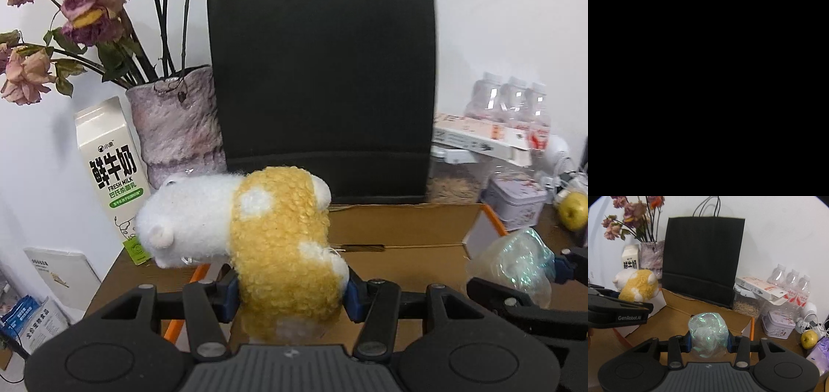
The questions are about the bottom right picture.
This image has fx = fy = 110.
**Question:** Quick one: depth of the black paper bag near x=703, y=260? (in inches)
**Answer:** 12.7 in

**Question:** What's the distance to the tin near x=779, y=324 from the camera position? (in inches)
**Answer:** 11.7 in

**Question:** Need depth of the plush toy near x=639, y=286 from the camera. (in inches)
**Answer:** 6.5 in

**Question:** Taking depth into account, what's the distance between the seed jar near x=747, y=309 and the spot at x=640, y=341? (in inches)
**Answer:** 13.3 in

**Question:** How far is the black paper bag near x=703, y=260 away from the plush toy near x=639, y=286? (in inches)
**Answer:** 8.1 in

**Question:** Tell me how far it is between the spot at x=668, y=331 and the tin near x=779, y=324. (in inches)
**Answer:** 13.4 in

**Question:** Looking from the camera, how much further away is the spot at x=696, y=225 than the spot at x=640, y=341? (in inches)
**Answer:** 1.7 in

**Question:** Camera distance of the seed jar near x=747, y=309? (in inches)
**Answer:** 13.8 in

